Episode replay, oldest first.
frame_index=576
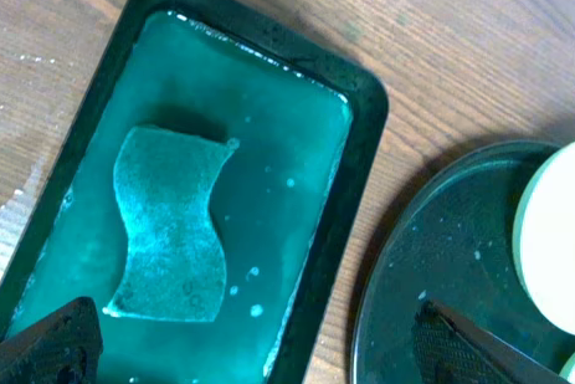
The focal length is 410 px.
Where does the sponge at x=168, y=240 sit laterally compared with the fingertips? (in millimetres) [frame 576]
left by 54 millimeters
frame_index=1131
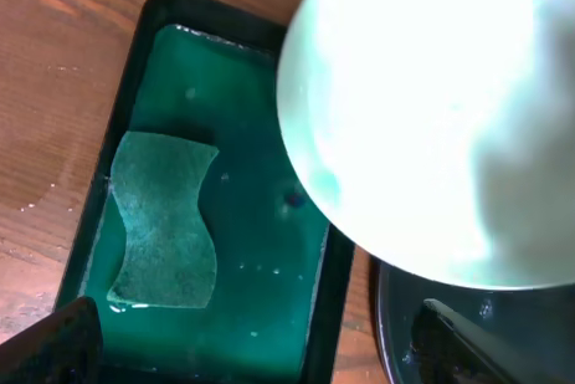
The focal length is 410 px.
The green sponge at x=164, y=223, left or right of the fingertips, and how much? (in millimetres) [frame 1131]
left by 66 millimeters
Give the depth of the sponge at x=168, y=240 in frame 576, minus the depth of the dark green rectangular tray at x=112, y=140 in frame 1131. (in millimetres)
-43 millimeters
